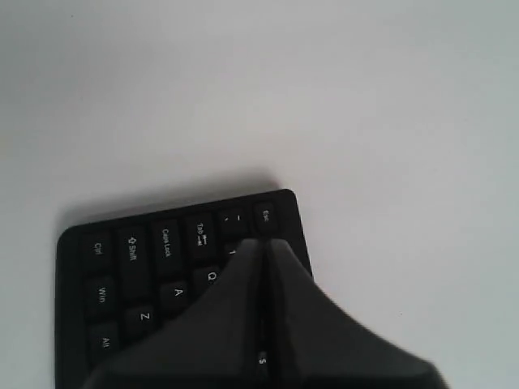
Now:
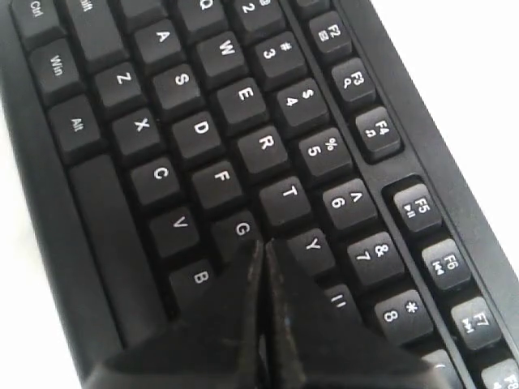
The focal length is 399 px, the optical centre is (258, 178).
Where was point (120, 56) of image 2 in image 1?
[146, 300]
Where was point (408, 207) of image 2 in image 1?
out of view
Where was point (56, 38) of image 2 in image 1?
[107, 274]
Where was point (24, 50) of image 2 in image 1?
[83, 275]
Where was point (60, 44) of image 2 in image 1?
[108, 280]
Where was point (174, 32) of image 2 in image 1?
[186, 291]
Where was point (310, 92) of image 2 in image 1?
[263, 361]
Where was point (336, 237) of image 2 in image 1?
out of view
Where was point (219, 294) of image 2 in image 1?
on the gripper
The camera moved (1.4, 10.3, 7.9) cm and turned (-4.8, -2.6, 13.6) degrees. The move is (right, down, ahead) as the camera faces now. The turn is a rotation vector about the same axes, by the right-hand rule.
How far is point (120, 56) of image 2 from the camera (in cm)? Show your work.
Same point in image 1: (146, 300)
Lens distortion: small
Corrected for the turn = (146, 300) rotated by (4.8, 2.6, -13.6) degrees = (194, 283)
Parallax in y = 283 - 56 = 227 px
Pixels from centre = 283 - 178 = 105 px
Depth = (focal length · move down - pixels from centre · move ahead) / parallax = (399 · 10.3 - 105 · 7.9) / 227 = (4109.7 - 829.5) / 227 = 3280.2 / 227 = 14.5 cm
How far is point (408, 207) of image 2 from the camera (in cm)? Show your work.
Same point in image 1: out of view, so can't triangulate
Depth ≈ 12.9 cm
